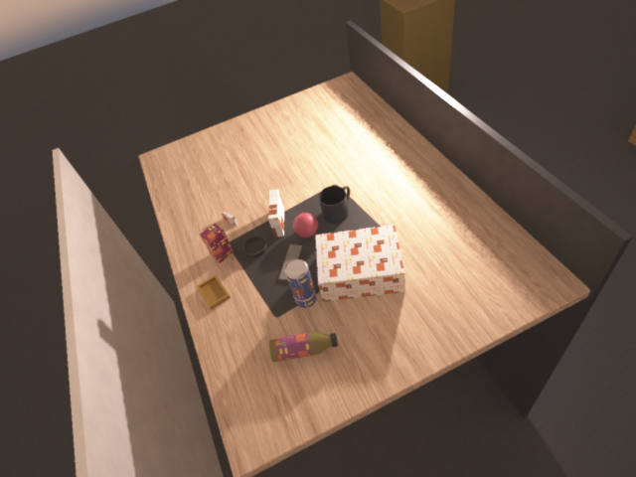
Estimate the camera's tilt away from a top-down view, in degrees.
about 41°
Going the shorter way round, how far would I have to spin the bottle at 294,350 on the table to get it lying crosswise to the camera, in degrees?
about 6°
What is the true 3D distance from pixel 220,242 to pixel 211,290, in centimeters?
about 13 centimetres
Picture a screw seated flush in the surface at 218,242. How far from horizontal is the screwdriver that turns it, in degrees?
about 0°
